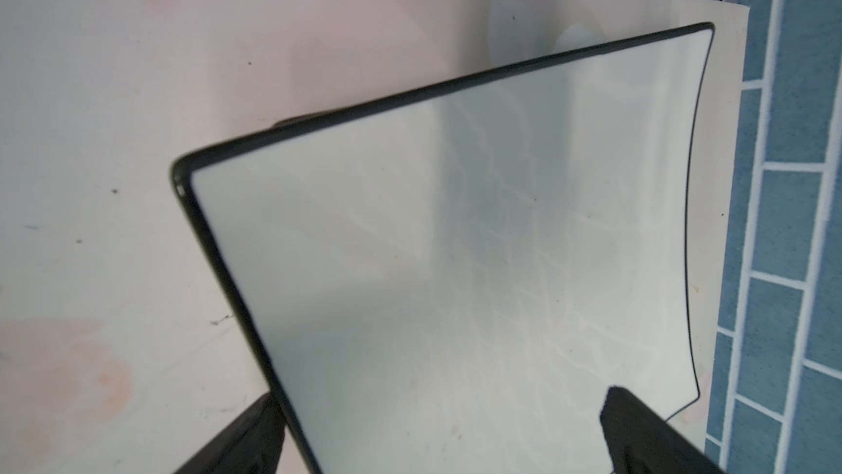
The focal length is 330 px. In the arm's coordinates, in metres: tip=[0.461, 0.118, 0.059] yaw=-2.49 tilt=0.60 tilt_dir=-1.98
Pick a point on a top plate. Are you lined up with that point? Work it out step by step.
Top plate: pixel (469, 273)
Where the gripper would land, going straight down: (378, 328)
Error right in the image ≈ 0.034 m
Error up in the image ≈ 0.020 m
Image right, in the arm's axes = (cos(yaw), sin(yaw)) = (cos(-2.49), sin(-2.49)) = (-0.795, -0.606)
Image up, in the arm's axes = (-sin(yaw), cos(yaw)) = (0.606, -0.795)
Move = error right × image right + error up × image up = 0.034 × (-0.795, -0.606) + 0.020 × (0.606, -0.795) = (-0.015, -0.037) m
New position = tip + move = (0.461, 0.118) + (-0.015, -0.037) = (0.446, 0.081) m
Distance to move = √((-0.015)² + (-0.037)²) = 0.040 m
Lined up (within 0.02 m)? 0.040 ≥ 0.02, so no
